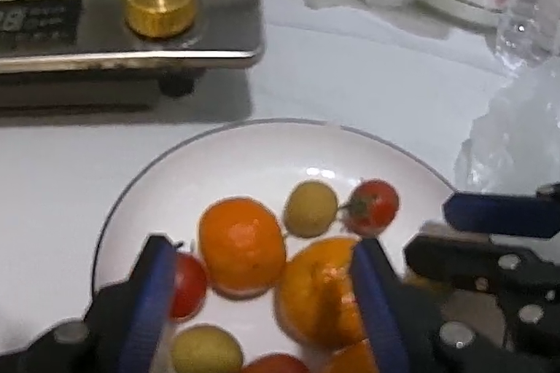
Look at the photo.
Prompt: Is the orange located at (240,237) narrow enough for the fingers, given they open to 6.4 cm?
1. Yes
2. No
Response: 1. Yes

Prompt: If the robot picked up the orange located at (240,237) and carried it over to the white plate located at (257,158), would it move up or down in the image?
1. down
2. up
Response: 2. up

